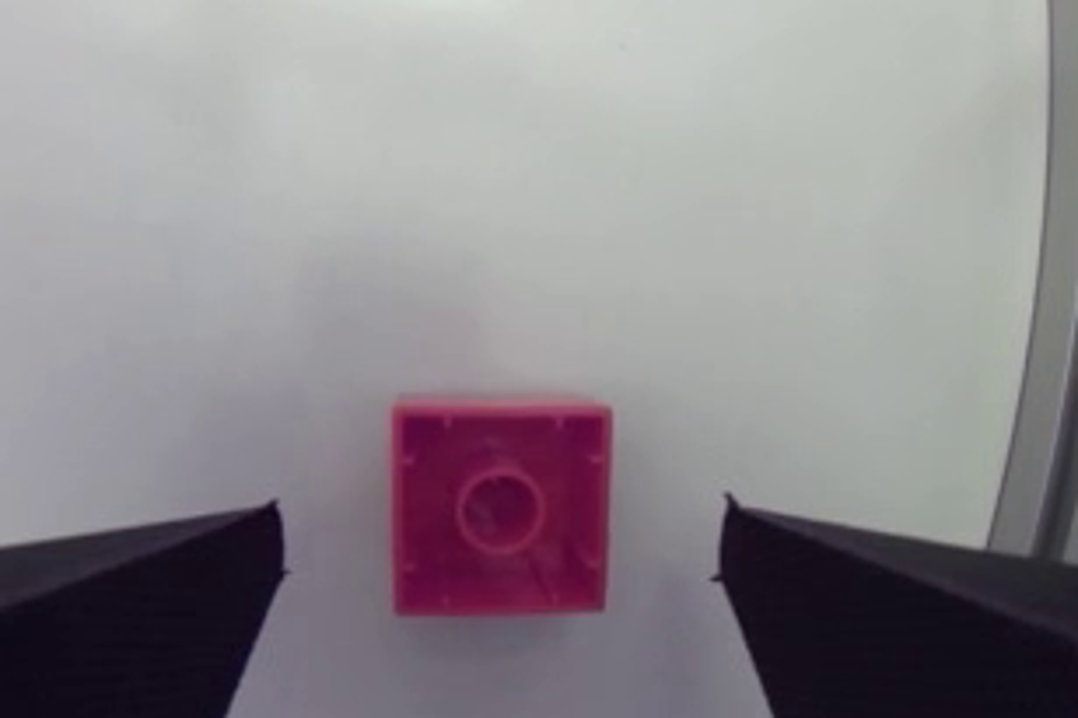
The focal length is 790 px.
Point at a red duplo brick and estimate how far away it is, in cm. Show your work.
Pixel: (502, 506)
Edges: (390, 507), (607, 507)
Size in pixels = 607 - 390 = 217 px
True size ≈ 3.2 cm
Distance = focal length · true size / size in pixels = 790 · 3.2 / 217 = 11.6 cm
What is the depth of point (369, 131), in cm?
13.2
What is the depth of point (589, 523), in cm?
11.6
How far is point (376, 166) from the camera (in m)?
0.13
